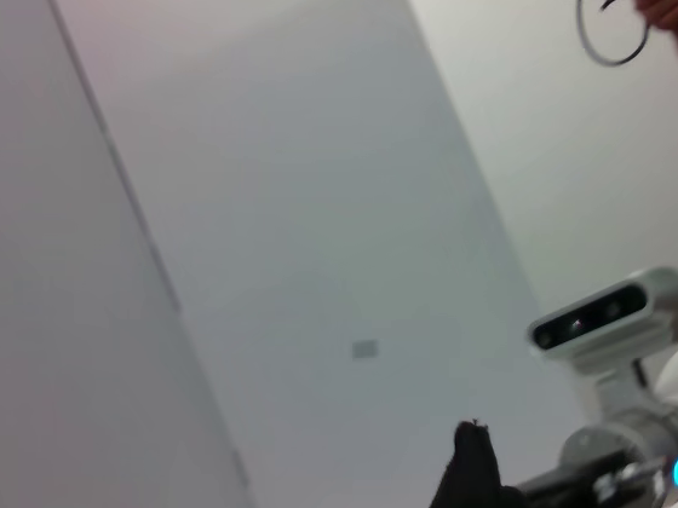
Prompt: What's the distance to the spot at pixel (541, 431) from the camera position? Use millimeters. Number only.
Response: 839

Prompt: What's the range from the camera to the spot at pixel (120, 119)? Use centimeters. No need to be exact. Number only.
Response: 96

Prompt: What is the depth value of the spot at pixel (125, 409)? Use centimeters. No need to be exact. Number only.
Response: 76

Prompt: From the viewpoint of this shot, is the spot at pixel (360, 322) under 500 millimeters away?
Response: Nope

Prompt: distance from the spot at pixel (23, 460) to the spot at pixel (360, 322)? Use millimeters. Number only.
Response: 405

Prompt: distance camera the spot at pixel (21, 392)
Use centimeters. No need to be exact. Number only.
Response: 64

